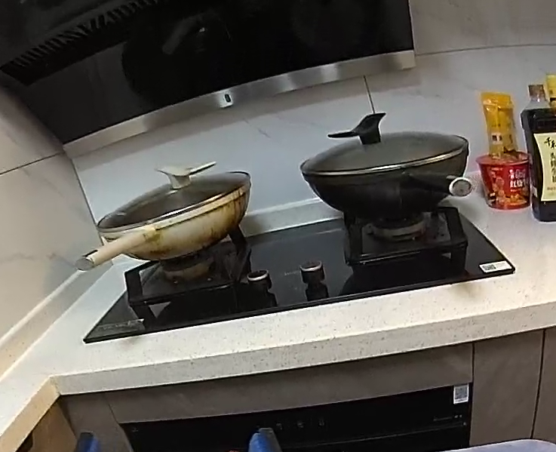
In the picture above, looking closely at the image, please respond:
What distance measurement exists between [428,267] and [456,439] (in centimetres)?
28.3

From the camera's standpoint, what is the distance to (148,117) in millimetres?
1082

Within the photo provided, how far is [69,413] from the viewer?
2.329ft

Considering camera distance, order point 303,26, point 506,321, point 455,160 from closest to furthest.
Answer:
point 506,321 → point 455,160 → point 303,26

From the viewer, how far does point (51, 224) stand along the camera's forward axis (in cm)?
103.2

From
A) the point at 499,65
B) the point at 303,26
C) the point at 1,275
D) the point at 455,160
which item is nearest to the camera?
the point at 455,160

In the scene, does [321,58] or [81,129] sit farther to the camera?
[81,129]

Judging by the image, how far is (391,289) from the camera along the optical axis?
71.4 cm

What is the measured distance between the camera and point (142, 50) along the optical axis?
949mm

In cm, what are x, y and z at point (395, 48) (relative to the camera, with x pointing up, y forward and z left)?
(40.5, 98.4, -27.6)

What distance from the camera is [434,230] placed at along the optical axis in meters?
0.870

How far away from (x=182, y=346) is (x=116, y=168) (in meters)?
0.670

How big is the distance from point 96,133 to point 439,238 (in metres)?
0.826

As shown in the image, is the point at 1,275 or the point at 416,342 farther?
the point at 1,275

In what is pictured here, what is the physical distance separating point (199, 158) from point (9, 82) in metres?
0.505

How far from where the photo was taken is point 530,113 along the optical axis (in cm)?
81.3

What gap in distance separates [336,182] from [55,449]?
658 mm

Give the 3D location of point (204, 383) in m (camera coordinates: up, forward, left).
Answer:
(-0.236, 0.669, 0.107)

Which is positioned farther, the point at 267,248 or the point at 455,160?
the point at 267,248

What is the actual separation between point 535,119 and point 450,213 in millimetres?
280

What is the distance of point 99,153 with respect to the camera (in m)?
1.180

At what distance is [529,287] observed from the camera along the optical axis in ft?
2.058

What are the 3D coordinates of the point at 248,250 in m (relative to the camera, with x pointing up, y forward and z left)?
(-0.054, 1.051, 0.066)
